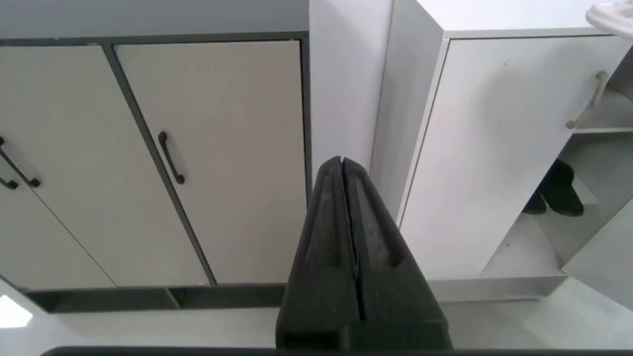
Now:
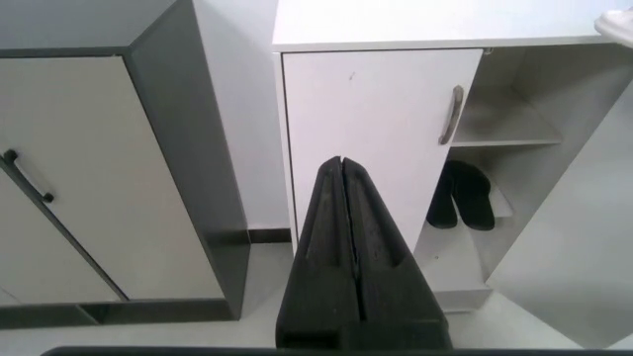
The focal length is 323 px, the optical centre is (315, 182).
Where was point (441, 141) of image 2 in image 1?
[569, 126]
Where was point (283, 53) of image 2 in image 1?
[451, 40]
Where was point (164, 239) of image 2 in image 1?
[273, 222]
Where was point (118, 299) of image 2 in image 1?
[207, 283]
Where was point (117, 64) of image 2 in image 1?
[292, 48]
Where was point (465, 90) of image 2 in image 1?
[608, 76]
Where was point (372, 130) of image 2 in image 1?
[507, 114]
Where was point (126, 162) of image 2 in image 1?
[265, 144]
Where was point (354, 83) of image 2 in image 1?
[506, 69]
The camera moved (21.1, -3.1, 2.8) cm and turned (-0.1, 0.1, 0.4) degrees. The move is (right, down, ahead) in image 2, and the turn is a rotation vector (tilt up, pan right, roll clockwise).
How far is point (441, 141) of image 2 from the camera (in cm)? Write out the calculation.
Same point in image 1: (569, 126)
Lens distortion: small
With the camera's turn undone = (569, 126) rotated by (0.1, -0.1, -0.4) degrees = (568, 124)
Disparity in x = 568 - 441 = 127 px
Pixels from centre = 568 - 315 = 253 px
Depth = (focal length * move right - pixels from centre * move ahead) / disparity = (323 * 21.1 - 253 * 2.8) / 127 = (6815.3 - 708.4) / 127 = 6106.9 / 127 = 48.1 cm
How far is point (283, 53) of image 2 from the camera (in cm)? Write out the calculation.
Same point in image 1: (451, 40)
Lens distortion: small
With the camera's turn undone = (451, 40) rotated by (0.1, -0.1, -0.4) degrees = (449, 38)
Disparity in x = 449 - 283 = 166 px
Pixels from centre = 449 - 315 = 134 px
Depth = (focal length * move right - pixels from centre * move ahead) / disparity = (323 * 21.1 - 134 * 2.8) / 166 = (6815.3 - 375.2) / 166 = 6440.1 / 166 = 38.8 cm
